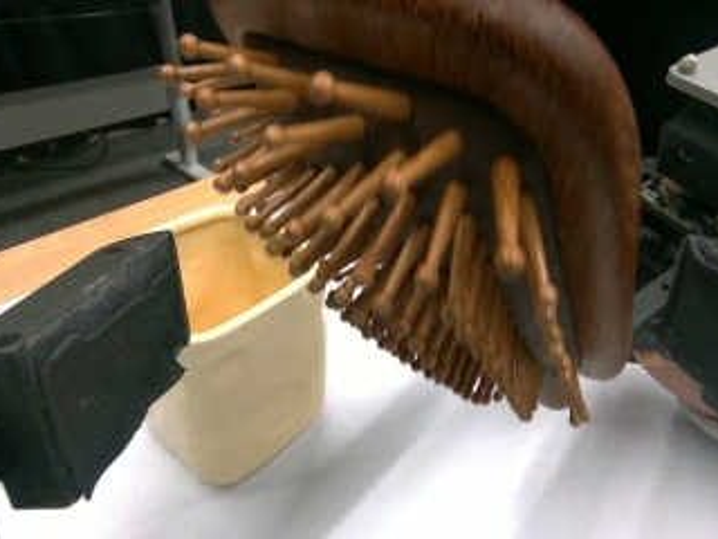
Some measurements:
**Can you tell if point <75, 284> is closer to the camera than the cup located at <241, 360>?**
Yes.

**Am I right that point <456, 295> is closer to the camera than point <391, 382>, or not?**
Yes.

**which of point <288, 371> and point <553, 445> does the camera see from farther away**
Point <553, 445>.

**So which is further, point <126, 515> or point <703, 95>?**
Point <126, 515>.

